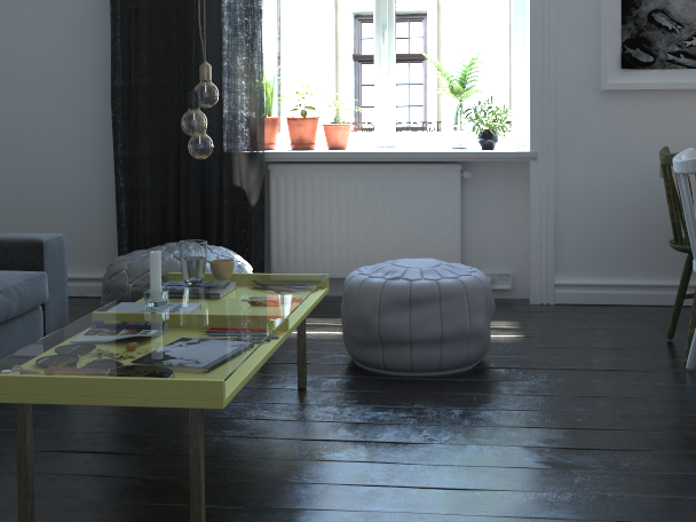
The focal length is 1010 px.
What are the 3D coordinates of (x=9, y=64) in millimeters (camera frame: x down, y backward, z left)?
(-1044, -5344, 1798)

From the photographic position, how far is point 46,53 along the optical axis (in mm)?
5302

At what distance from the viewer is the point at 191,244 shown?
349cm

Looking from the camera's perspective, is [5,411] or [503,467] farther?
[5,411]

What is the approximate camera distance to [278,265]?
531 cm

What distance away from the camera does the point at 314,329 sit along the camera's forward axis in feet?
15.2

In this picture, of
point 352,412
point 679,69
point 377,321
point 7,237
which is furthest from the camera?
point 679,69

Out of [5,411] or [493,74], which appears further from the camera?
[493,74]

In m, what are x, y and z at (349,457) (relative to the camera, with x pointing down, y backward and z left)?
(0.56, -3.00, -0.01)

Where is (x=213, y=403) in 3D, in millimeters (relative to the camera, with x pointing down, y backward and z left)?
(318, -2346, 303)

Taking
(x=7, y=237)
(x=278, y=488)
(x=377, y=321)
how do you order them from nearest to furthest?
1. (x=278, y=488)
2. (x=377, y=321)
3. (x=7, y=237)

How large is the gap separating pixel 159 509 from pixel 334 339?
1.85 meters

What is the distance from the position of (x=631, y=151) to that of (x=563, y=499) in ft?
8.79

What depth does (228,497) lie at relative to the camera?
8.95 ft

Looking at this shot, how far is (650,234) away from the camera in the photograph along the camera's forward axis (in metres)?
4.98

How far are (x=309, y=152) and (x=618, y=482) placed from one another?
2786 mm

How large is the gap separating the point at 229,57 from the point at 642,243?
2.27 metres

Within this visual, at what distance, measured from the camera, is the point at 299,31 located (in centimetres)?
557

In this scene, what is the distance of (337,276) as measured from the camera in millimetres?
5276

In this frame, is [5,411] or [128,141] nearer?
[5,411]

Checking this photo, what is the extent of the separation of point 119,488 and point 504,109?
122 inches

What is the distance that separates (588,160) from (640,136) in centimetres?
28

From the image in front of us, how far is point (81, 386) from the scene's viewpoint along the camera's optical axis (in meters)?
2.39
